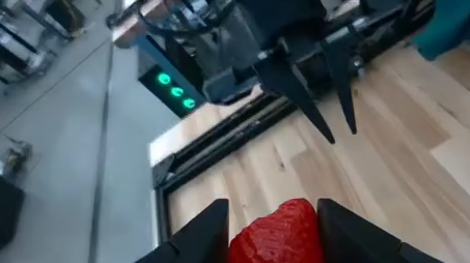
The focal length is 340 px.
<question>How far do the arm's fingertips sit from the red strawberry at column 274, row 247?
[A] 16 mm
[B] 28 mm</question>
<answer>[A] 16 mm</answer>
